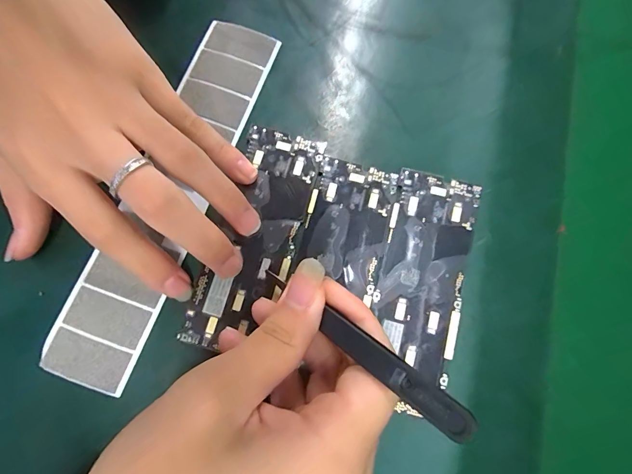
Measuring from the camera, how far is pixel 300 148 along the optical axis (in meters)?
0.200

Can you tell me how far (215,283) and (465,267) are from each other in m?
0.132

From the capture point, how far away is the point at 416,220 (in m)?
0.190

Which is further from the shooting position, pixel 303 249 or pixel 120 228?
pixel 303 249

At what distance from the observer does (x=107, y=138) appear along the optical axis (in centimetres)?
15.0

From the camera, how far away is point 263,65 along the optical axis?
214mm

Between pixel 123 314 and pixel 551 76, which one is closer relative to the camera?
pixel 123 314

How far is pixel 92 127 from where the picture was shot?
148 mm

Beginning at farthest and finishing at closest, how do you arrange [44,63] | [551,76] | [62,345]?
1. [551,76]
2. [62,345]
3. [44,63]

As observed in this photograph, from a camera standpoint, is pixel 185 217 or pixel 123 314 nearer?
pixel 185 217

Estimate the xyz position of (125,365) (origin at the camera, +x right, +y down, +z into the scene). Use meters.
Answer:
(-0.096, 0.065, 0.176)

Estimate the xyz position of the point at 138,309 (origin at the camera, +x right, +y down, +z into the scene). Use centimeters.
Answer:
(-9.2, 3.8, 18.2)

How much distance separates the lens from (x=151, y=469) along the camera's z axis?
107 mm

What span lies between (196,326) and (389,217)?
0.117m

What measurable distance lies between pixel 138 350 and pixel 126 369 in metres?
0.010

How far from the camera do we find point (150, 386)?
0.174 m

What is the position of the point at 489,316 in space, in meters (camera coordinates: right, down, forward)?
(0.089, 0.041, 0.179)

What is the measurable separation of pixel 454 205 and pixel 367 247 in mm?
53

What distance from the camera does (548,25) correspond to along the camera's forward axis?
0.220 meters

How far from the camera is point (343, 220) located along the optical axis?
7.52 inches

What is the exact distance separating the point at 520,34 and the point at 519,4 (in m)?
0.021

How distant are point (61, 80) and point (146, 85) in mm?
33

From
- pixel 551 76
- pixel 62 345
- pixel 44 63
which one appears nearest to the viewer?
pixel 44 63
